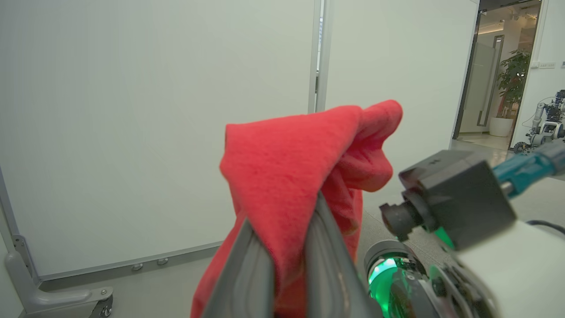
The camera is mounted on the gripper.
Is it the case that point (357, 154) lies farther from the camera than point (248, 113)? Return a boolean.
False

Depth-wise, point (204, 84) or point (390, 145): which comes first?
Point (204, 84).

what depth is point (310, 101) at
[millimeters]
Around 882 millimetres.

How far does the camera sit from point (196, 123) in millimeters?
Around 720 millimetres.

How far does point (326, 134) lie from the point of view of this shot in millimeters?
Around 88 millimetres.

